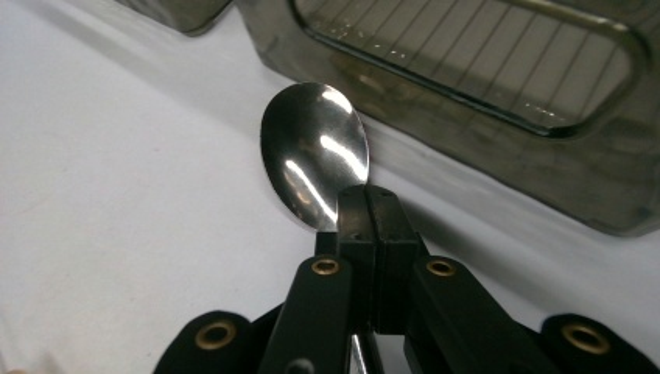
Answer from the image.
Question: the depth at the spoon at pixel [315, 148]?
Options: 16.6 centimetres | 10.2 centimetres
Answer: 10.2 centimetres

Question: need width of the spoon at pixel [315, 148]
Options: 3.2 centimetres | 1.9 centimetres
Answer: 3.2 centimetres

